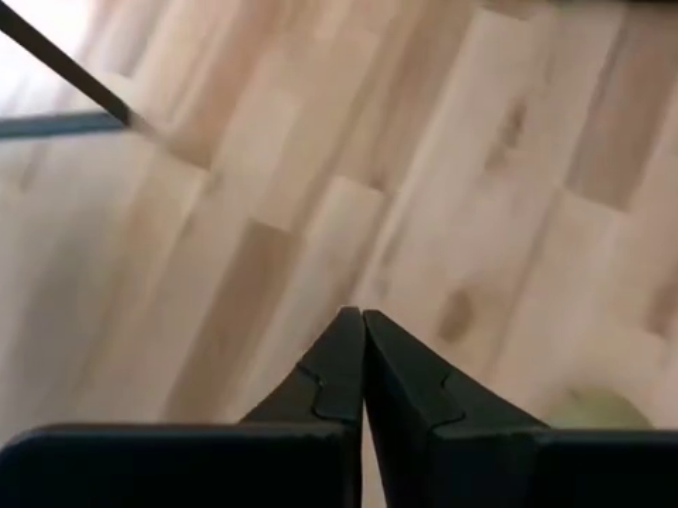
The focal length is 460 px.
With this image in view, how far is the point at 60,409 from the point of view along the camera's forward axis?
31.6 cm

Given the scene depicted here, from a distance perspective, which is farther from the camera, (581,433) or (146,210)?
(146,210)

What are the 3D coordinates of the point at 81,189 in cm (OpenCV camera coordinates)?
(-19.7, -4.9, 33.8)

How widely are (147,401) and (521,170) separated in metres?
0.30

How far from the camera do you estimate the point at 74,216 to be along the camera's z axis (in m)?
0.34

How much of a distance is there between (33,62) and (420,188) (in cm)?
32.7

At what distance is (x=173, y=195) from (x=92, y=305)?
10.0 cm

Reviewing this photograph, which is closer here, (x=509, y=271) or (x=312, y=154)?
(x=509, y=271)

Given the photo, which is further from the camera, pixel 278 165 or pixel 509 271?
pixel 278 165

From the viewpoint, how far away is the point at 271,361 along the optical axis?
303mm

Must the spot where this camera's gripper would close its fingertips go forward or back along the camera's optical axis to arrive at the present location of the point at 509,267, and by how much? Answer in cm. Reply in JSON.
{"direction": "forward", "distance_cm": 18.4}

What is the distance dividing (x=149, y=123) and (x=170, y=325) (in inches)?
6.02

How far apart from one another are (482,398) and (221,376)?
268mm

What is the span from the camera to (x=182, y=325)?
1.029 ft

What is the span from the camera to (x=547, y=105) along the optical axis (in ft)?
1.00

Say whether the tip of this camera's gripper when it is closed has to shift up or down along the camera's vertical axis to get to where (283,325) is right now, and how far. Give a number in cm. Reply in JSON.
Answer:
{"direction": "down", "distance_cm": 2.8}

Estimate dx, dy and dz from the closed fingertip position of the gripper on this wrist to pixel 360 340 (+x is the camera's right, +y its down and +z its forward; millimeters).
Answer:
(-1, -4, -23)

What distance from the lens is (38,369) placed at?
0.32 meters

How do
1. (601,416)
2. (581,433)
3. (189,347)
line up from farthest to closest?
(189,347) > (601,416) > (581,433)

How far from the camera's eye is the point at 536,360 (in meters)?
0.28

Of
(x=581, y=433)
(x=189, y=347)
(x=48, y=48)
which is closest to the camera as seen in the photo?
(x=581, y=433)

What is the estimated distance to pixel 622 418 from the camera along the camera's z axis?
10.82 inches

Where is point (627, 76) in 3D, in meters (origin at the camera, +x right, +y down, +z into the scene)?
(0.186, -0.114, 0.302)

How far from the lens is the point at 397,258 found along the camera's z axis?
0.30 m

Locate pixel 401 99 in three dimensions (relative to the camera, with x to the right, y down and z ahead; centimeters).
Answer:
(4.3, -10.6, 31.8)

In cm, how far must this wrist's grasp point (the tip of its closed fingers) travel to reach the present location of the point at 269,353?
20.6

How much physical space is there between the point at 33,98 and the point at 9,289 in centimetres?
15.5
